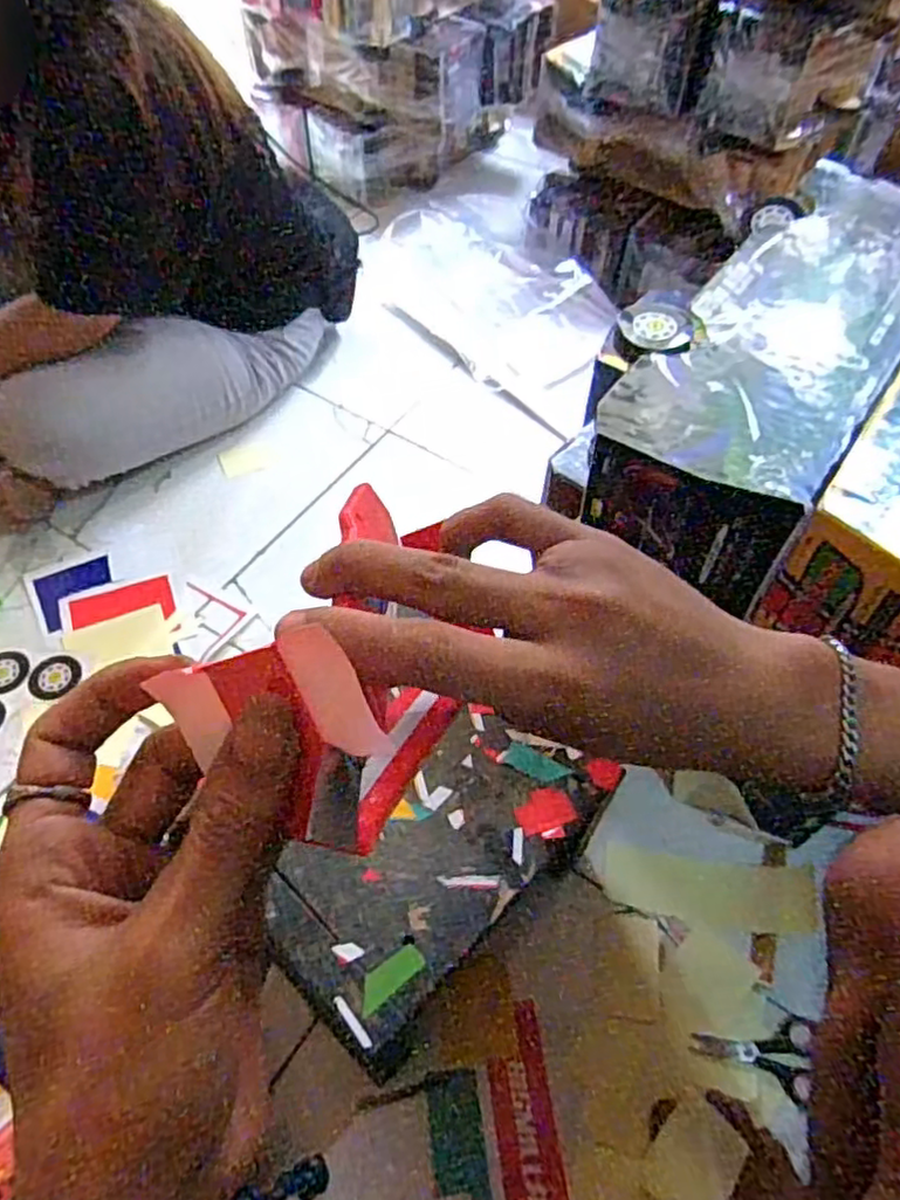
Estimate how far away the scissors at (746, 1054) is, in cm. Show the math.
Edge pixels: (691, 1033), (809, 1096)
Actual size across the view ~ 11.6 cm
Size in pixels = sqrt((809 - 691)**2 + (1096 - 1033)**2) = 134 px
Focal length ~ 750 px
Depth = focal length * actual size / size in pixels = 750 * 11.6 / 134 = 64.9 cm
